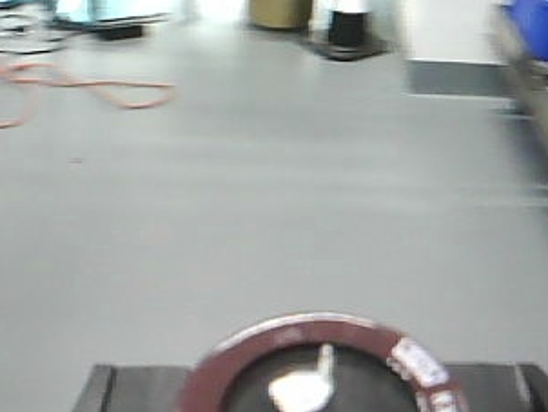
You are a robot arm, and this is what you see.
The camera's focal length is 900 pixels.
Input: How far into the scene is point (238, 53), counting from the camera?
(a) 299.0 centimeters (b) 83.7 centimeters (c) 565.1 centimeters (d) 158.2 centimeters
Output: (a) 299.0 centimeters
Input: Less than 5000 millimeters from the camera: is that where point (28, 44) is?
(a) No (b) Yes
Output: (b) Yes
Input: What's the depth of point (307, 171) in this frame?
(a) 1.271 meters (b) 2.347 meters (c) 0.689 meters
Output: (b) 2.347 meters
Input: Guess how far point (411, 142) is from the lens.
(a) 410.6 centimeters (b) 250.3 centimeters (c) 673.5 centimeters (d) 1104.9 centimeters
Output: (b) 250.3 centimeters
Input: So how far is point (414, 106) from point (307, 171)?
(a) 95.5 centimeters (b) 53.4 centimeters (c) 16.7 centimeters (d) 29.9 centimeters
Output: (b) 53.4 centimeters
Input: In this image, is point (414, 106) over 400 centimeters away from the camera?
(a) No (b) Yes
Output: (a) No
